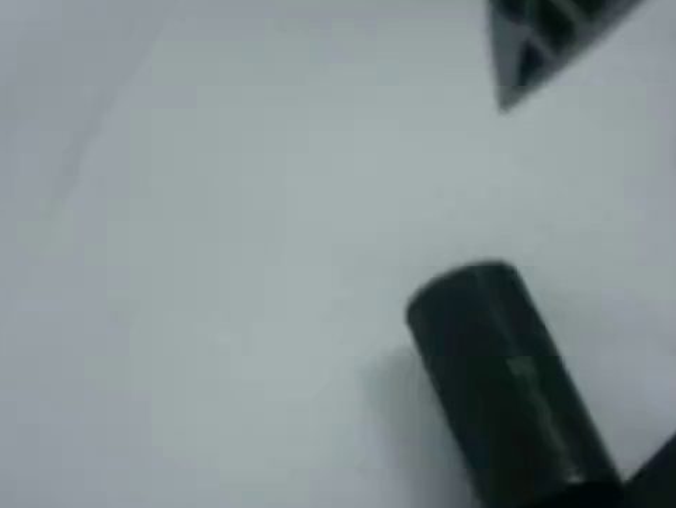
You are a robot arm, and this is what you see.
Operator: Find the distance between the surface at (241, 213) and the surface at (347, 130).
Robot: 4.5 cm
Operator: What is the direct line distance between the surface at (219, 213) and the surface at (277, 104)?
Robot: 4.2 cm
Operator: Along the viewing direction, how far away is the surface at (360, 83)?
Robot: 18.4 cm
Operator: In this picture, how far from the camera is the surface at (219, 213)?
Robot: 20.7 cm
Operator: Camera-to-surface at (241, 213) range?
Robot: 20.7 cm
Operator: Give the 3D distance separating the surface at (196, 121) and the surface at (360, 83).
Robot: 5.1 cm
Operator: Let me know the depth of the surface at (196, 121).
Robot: 19.3 cm
